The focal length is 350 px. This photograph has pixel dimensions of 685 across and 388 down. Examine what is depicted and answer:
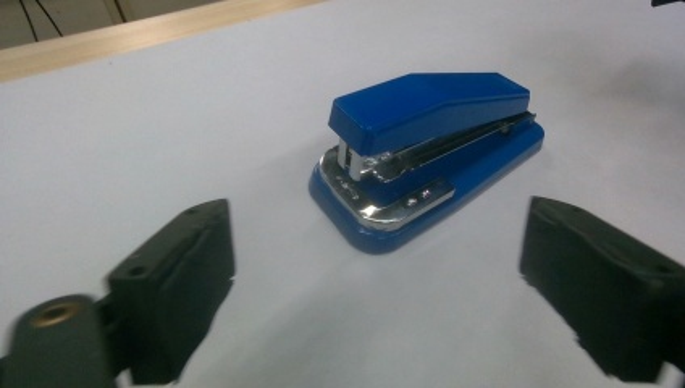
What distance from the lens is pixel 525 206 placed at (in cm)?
17.5

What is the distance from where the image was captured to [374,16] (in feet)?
1.000

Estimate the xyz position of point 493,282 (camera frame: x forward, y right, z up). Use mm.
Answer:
(147, 63, -37)

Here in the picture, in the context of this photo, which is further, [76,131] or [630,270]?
[76,131]

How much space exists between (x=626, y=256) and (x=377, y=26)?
10.81 inches

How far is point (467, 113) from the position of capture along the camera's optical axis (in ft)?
0.499

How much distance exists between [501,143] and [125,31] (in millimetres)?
329

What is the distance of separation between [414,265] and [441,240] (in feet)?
0.064

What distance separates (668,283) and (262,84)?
22.2 cm

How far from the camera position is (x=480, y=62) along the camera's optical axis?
265mm

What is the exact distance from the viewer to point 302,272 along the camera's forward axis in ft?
0.478

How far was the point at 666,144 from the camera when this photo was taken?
211mm

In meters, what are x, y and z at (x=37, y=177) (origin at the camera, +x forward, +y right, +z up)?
(0.172, -0.151, 0.009)

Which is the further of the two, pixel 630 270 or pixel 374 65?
pixel 374 65

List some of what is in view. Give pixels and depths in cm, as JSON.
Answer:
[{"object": "stapler", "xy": [425, 159], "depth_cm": 15.7}]

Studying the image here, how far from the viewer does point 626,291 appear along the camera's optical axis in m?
0.063

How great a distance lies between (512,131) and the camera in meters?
0.190

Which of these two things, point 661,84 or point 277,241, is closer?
point 277,241
